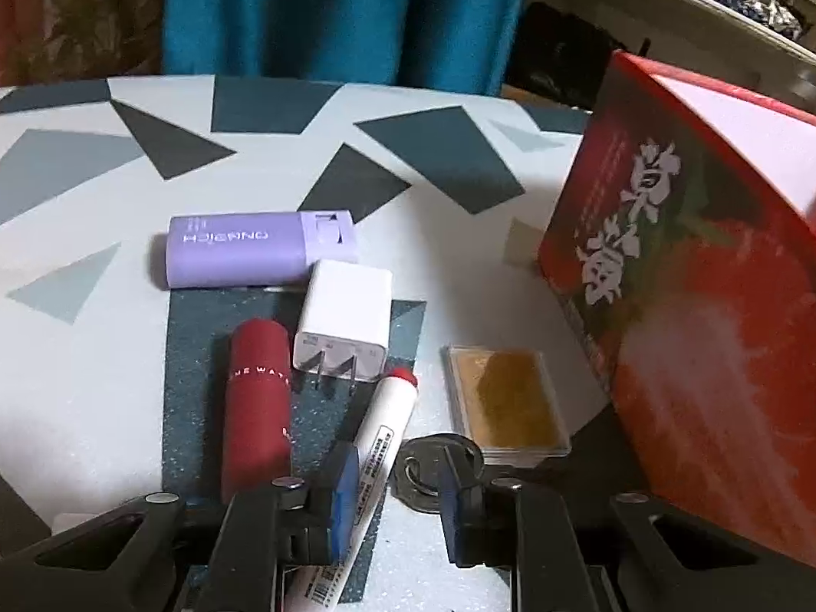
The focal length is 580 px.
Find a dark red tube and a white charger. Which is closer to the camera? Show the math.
Dark red tube: pixel (256, 406), depth ~ 18.6 cm
White charger: pixel (343, 321), depth ~ 21.8 cm
Depths: 18.6 < 21.8
Closer: dark red tube
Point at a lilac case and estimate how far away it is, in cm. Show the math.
Location: (260, 248)
Edge pixels: (165, 253), (357, 246)
Size in pixels = sqrt((357 - 165)**2 + (253 - 246)**2) = 192 px
True size ~ 8.5 cm
Distance = focal length * true size / size in pixels = 580 * 8.5 / 192 = 25.7 cm
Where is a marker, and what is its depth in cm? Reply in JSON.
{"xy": [376, 456], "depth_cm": 18.8}
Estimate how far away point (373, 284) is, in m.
0.236
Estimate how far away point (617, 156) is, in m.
0.229
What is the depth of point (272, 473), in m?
0.172
